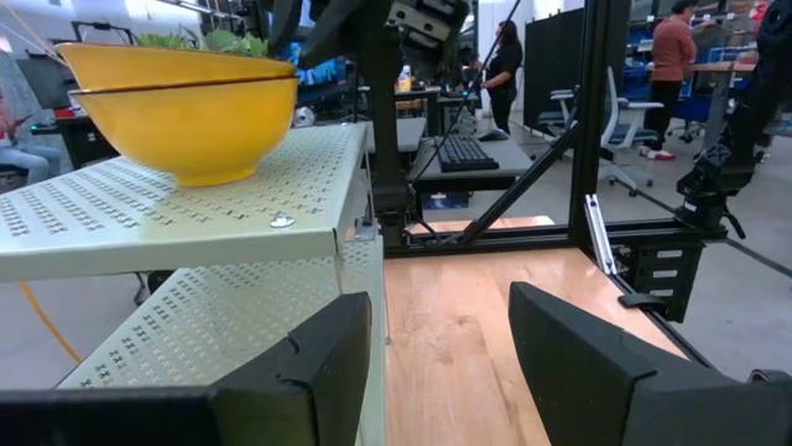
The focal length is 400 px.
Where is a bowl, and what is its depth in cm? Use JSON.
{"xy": [199, 129], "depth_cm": 19.8}
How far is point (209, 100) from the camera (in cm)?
19.0
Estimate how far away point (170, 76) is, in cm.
18.4
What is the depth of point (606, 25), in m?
0.62
